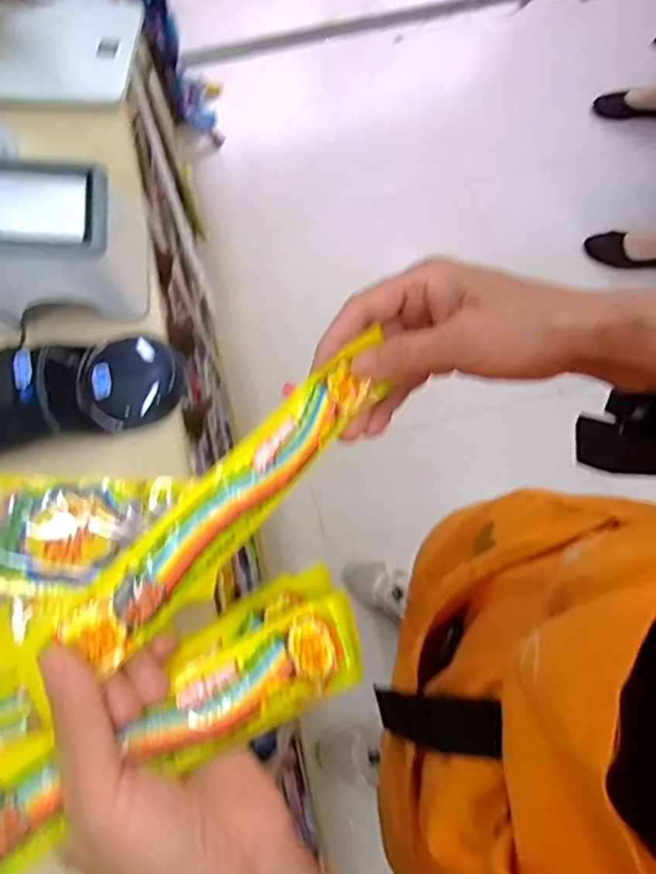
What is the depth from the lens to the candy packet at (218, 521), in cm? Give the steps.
Edges: (381, 328), (65, 647)
Real size across the line of sight ≈ 21.4 cm
Size in the image = √((381 − 65)² + (647 − 328)²) = 449 px
Focal length ≈ 610 px
Distance = focal length × real size ÷ size in the image = 610 × 21.4 ÷ 449 = 29.1 cm
